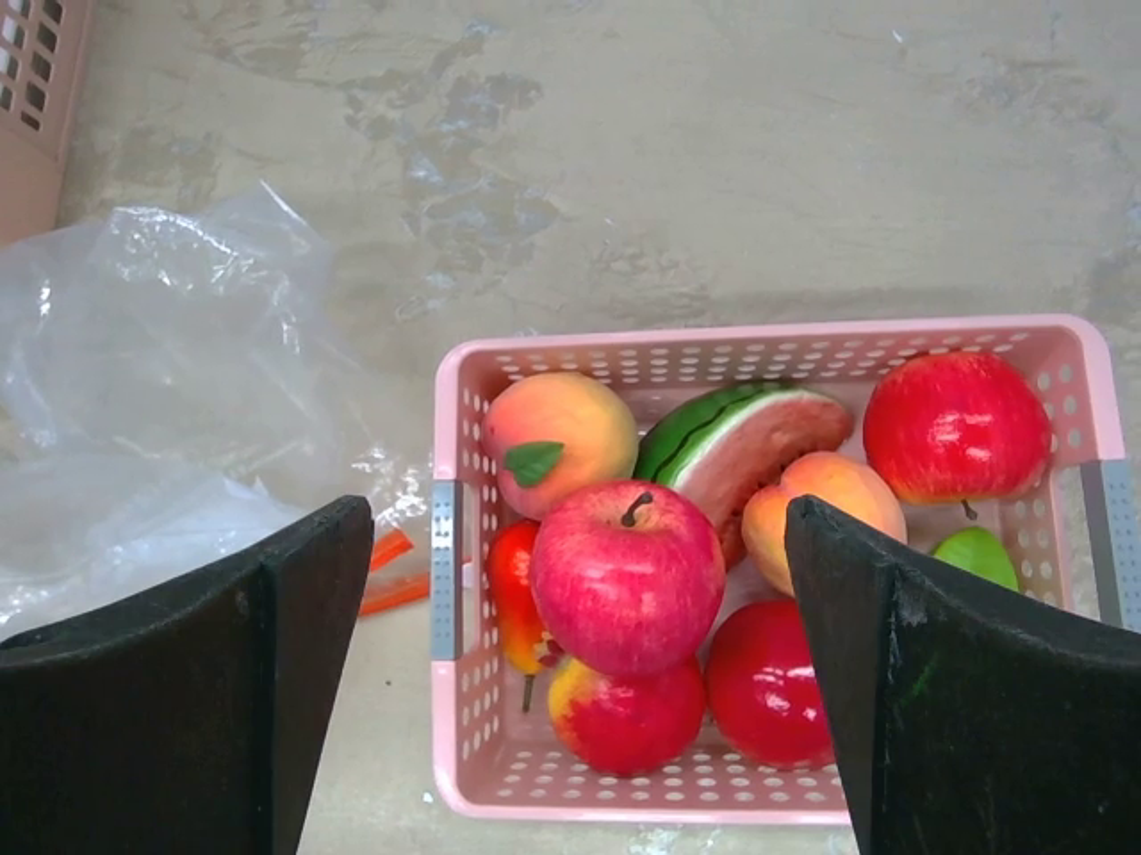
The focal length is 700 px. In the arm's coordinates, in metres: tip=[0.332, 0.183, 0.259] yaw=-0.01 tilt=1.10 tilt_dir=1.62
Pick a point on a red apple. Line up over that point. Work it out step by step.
Red apple: at (628, 565)
Going straight down, the gripper lands at: (616, 541)
Offset right in the picture: about 0.004 m
Offset up in the picture: about -0.009 m
Picture right, in the arm's axes = (cos(yaw), sin(yaw)) = (cos(-0.01), sin(-0.01)) = (1.000, -0.010)
Picture up, in the arm's axes = (-sin(yaw), cos(yaw)) = (0.010, 1.000)
Move = offset right * picture right + offset up * picture up = 0.004 * (1.000, -0.010) + (-0.009) * (0.010, 1.000) = (0.004, -0.009) m
New position = tip + move = (0.332, 0.183) + (0.004, -0.009) = (0.336, 0.174) m
Distance to move = sqrt(0.004^2 + (-0.009)^2) = 0.010 m
Lined up to begin with (within 0.02 m)? 0.010 < 0.02, so yes
